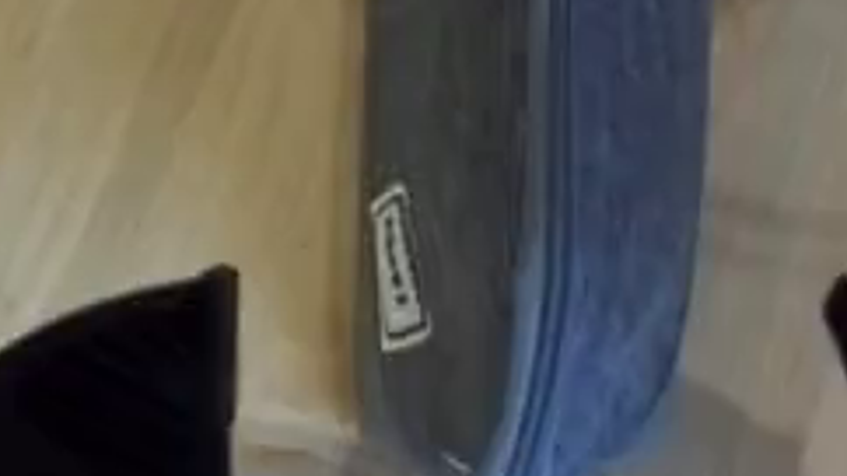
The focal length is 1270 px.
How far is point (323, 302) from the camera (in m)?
0.345
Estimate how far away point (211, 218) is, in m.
0.353
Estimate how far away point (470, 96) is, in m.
0.280
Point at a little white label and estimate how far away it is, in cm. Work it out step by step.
Position in the image: (404, 320)
Opposite edges: (394, 186), (405, 347)
Span in pixels = sqrt((405 - 394)^2 + (347 - 186)^2) = 161 px
Actual span ≈ 3.9 cm
Depth = focal length * actual span / span in pixels = 1270 * 3.9 / 161 = 30.8 cm
